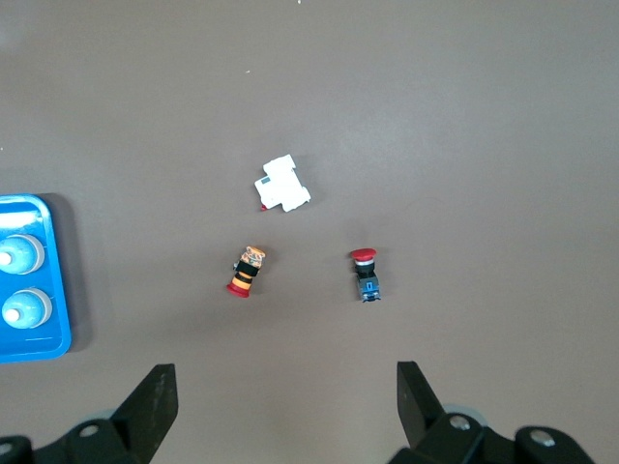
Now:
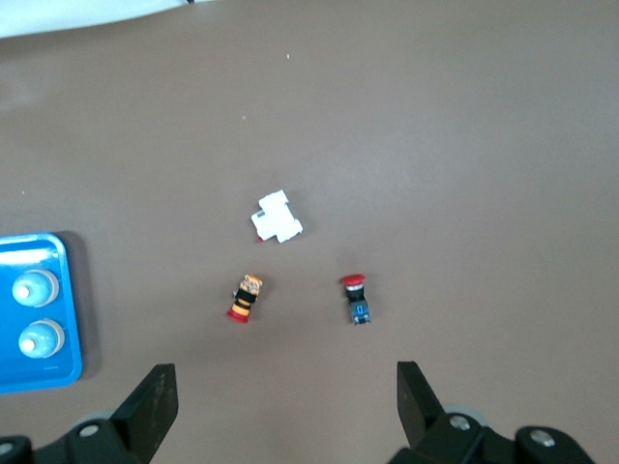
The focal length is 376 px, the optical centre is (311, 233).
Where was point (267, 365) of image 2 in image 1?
[268, 342]
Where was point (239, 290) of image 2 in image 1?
[240, 262]
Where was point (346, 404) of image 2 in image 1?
[351, 384]
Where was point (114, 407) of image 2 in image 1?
[106, 381]
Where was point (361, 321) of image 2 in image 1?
[370, 298]
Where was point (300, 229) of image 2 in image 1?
[307, 198]
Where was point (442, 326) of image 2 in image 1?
[455, 305]
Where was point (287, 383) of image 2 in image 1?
[289, 360]
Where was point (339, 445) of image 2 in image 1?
[342, 424]
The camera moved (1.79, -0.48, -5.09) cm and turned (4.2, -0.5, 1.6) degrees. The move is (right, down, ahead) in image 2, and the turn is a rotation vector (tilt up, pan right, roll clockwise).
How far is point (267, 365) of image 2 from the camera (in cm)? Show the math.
Match in image 1: (268, 342)
Lens distortion: small
Without the rotation = (268, 342) rotated by (-4.2, 0.5, -1.6) degrees = (274, 374)
Parallax in y = 374 - 365 = 9 px, too small to triangulate
Estimated depth ≈ 65.9 cm
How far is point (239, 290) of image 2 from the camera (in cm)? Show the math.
Match in image 1: (240, 262)
Lens distortion: small
Without the rotation = (240, 262) rotated by (-4.2, 0.5, -1.6) degrees = (244, 292)
Parallax in x = 244 - 239 = 5 px, too small to triangulate
Estimated depth ≈ 62.3 cm
